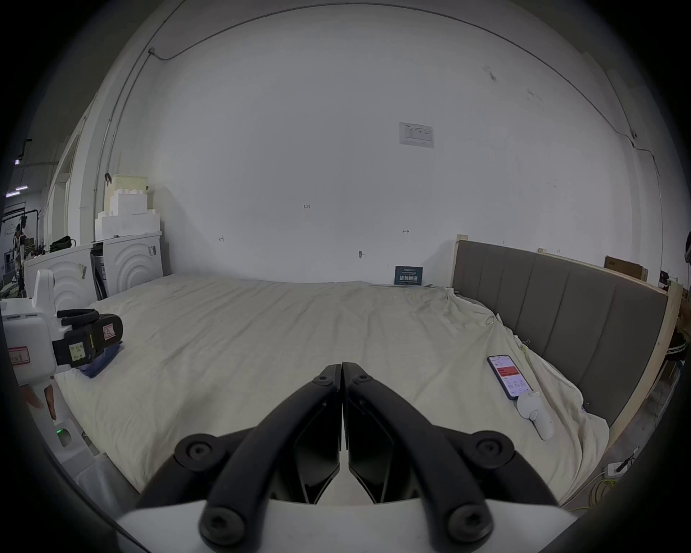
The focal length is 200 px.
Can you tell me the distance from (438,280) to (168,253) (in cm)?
213.4

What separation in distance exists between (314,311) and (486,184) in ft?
4.39

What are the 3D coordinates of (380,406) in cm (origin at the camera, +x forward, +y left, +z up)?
(6.6, -1.3, -4.8)

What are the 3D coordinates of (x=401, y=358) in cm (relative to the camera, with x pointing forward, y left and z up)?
(50.3, -14.8, -21.7)

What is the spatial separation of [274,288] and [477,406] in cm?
102.3

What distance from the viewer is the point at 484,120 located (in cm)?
94.7

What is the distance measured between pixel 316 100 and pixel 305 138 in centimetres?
30.4

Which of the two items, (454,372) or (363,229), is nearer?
(454,372)

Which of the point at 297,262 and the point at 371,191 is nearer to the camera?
the point at 371,191

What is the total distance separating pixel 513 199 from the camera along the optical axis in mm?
1070

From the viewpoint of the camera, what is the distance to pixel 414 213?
3.831 ft

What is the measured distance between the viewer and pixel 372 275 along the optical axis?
126.7 cm

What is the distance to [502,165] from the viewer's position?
3.351 feet

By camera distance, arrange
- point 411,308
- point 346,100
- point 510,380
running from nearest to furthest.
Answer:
1. point 510,380
2. point 411,308
3. point 346,100

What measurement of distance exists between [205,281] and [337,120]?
4.343 feet

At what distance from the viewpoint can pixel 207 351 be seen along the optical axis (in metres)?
0.46

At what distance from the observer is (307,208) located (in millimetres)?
1196

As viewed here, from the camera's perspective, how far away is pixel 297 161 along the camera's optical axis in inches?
44.30

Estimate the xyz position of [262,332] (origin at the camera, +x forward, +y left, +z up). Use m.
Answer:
(0.604, 0.264, -0.176)

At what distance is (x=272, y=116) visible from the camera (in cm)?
104.2

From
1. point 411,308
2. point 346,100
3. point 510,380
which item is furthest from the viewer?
point 346,100

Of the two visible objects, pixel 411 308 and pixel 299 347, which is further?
pixel 411 308

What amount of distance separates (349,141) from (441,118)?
0.66 metres
